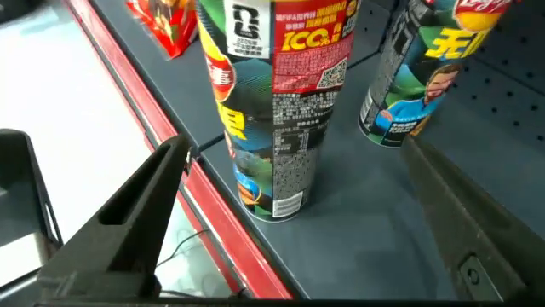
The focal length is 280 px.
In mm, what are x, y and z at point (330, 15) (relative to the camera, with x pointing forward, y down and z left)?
(94, -47, -21)

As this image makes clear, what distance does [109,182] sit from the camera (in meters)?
1.328

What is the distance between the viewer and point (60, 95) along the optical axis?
166.9 centimetres

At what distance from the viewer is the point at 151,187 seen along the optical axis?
0.292 feet

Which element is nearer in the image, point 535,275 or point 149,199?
point 535,275

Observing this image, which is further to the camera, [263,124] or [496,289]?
[263,124]

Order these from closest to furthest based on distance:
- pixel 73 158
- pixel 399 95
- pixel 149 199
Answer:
1. pixel 149 199
2. pixel 399 95
3. pixel 73 158

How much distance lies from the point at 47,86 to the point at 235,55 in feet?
7.081

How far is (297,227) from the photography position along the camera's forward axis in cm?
24.2

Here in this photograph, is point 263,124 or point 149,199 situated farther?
point 263,124

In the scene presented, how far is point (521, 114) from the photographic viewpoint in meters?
0.286

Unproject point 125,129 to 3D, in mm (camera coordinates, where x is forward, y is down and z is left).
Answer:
(1498, -130, 784)

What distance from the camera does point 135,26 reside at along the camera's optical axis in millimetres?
425

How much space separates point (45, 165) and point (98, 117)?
0.354 metres

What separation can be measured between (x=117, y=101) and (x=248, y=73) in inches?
69.34

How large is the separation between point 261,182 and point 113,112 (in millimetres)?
1660

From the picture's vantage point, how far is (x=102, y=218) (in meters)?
0.079

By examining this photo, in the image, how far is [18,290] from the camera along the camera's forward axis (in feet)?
1.056

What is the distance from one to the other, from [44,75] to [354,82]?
216.2 centimetres

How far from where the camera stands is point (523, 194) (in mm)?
260

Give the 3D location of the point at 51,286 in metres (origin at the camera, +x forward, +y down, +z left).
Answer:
(0.063, 0.030, 0.050)

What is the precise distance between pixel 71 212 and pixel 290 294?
1.402 metres

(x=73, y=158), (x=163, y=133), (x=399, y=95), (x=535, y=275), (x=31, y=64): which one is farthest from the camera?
(x=31, y=64)
